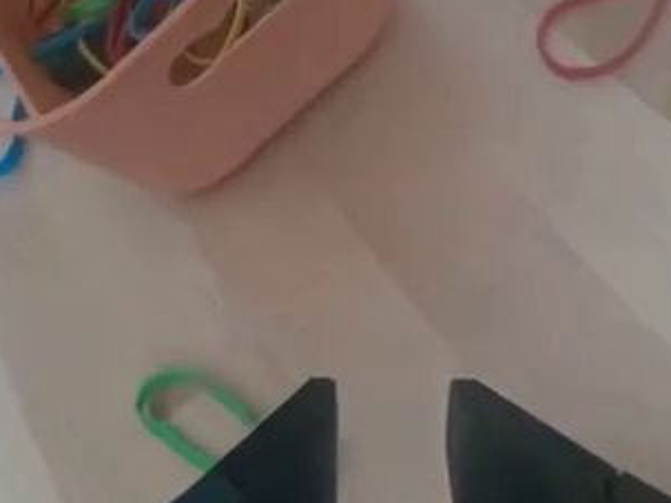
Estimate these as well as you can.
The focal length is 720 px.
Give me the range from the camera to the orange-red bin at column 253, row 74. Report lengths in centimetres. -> 23.2
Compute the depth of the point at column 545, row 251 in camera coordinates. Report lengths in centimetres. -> 21.7
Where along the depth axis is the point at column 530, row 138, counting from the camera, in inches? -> 9.2
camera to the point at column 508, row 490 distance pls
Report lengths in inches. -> 3.2
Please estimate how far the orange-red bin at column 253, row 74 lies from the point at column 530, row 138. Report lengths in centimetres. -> 9.0
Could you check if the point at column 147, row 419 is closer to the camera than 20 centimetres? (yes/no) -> no
